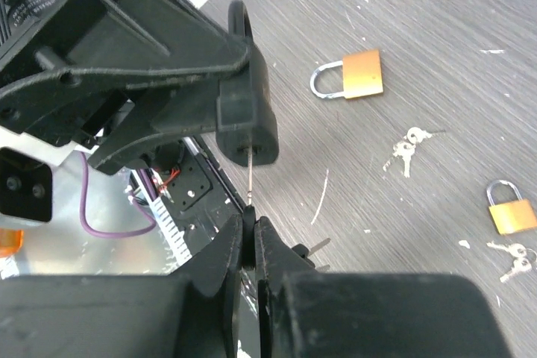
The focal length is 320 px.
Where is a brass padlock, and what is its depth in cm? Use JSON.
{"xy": [514, 215], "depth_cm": 34.2}
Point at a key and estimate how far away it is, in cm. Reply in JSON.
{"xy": [522, 266], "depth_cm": 33.8}
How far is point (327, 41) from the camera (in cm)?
49.0
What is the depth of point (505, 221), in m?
0.344
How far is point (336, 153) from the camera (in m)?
0.447
